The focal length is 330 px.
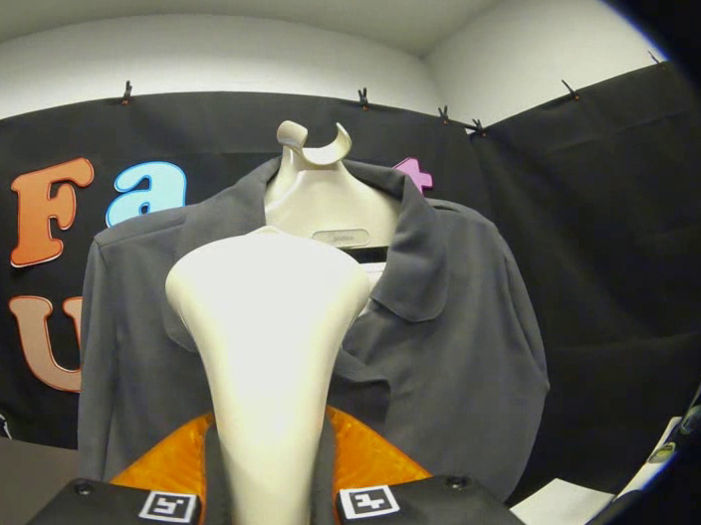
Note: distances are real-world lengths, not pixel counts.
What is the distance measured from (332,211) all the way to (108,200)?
78.7 cm

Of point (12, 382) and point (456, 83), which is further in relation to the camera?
point (456, 83)

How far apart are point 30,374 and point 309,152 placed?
3.461 feet

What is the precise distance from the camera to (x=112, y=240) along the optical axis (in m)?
0.214

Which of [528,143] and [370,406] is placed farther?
[528,143]

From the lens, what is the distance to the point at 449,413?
0.858 feet

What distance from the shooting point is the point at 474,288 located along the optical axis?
12.05 inches

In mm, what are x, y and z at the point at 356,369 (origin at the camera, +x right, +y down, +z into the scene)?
(8, 88, 225)

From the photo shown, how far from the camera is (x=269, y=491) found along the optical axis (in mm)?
83

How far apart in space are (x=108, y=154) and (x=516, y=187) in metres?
1.463

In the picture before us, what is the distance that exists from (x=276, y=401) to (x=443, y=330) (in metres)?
0.208

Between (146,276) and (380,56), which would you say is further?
(380,56)

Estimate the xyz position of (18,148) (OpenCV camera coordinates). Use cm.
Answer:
(-104.6, -47.7, 58.2)

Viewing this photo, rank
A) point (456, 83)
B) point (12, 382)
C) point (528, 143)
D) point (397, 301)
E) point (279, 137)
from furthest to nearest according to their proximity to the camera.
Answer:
point (456, 83) → point (528, 143) → point (12, 382) → point (279, 137) → point (397, 301)

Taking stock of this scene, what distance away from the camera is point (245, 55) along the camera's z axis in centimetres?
140.7

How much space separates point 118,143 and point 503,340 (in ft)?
3.560

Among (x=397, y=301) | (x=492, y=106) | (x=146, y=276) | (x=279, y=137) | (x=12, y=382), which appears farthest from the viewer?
(x=492, y=106)

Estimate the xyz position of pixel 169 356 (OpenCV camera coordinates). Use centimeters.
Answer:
(-12.6, 7.8, 19.8)

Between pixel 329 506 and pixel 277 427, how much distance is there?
0.142 ft

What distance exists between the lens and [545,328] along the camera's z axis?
1.006 meters

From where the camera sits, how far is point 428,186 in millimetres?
1136

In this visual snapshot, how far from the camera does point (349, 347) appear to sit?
239 millimetres

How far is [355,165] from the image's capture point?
325 mm
